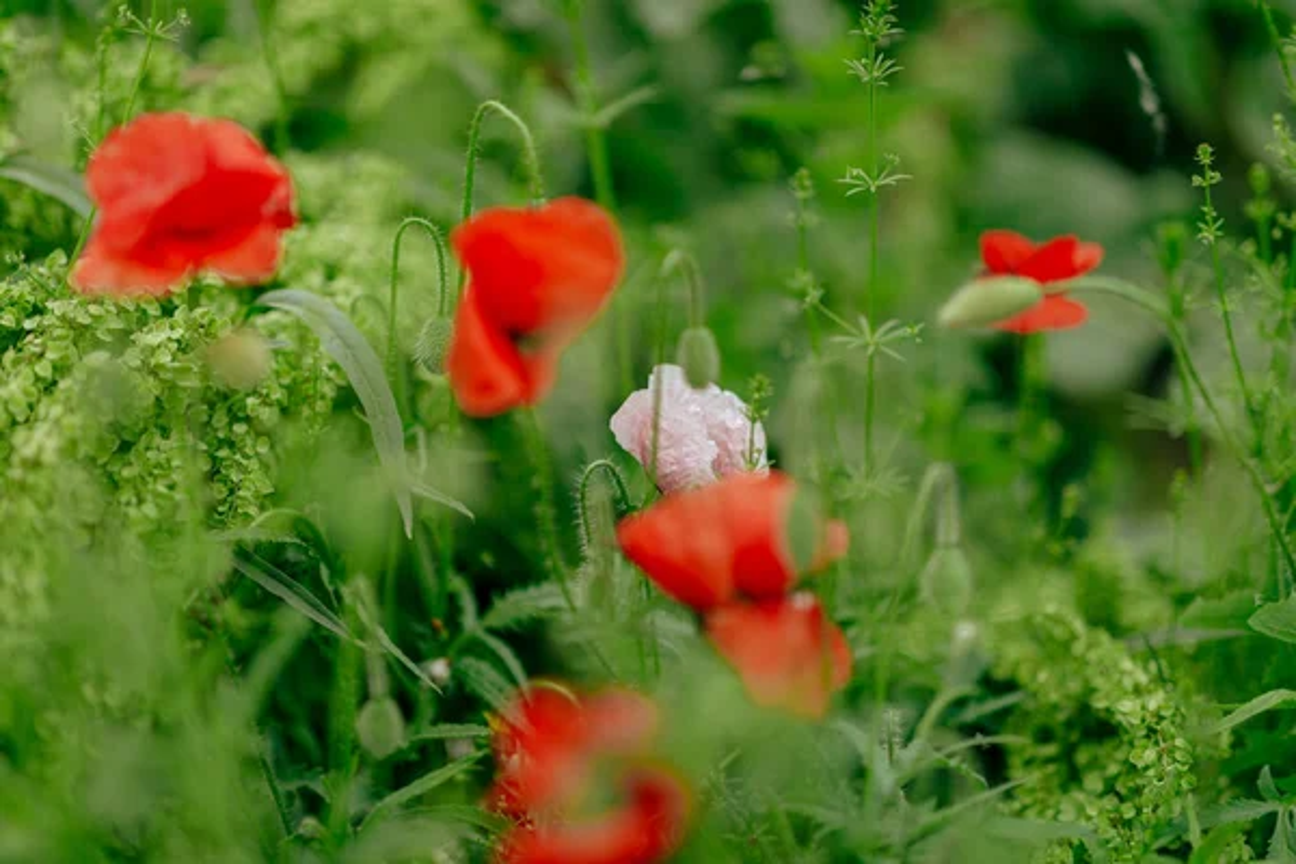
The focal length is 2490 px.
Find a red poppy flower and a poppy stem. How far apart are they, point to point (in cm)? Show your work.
Red poppy flower: pixel (724, 541), depth ≈ 71.8 cm
Poppy stem: pixel (545, 506), depth ≈ 85.9 cm
Offset across the image ≈ 5.8 cm
Depth offset = 85.9 − 71.8 = 14.1 cm
Straight-line distance = √(offset across the image² + depth offset²) = √(5.8² + 14.1²) = 15.2 cm
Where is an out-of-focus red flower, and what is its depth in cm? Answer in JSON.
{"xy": [748, 584], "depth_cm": 72.5}
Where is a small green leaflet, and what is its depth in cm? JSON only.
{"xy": [359, 381], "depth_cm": 84.9}
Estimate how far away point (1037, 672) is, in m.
0.978
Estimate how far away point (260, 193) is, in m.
0.783
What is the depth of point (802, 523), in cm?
71.4
